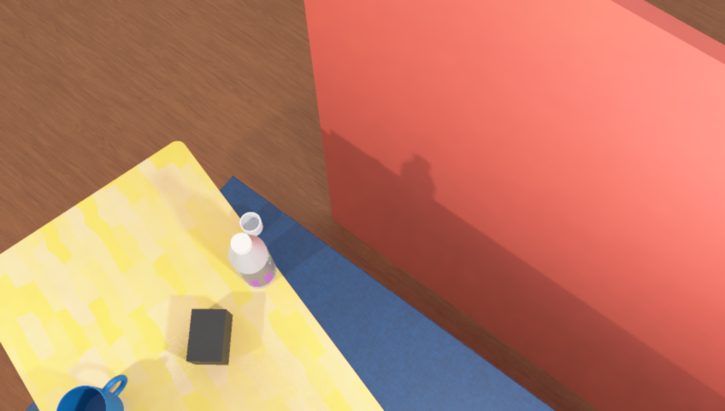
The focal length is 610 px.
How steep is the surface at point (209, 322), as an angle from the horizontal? roughly 0 deg
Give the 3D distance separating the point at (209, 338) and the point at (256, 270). roughly 14.2 centimetres
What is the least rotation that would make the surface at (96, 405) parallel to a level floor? roughly 0 deg
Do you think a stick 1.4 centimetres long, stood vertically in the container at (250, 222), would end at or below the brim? yep
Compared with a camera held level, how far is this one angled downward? roughly 70 deg
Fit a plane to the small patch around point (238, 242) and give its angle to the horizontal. roughly 0 deg
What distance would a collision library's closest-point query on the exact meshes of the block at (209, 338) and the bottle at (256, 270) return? roughly 5.7 centimetres
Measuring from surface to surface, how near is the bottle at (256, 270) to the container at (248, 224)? roughly 3.6 centimetres
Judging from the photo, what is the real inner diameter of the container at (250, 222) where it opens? roughly 3.3 centimetres
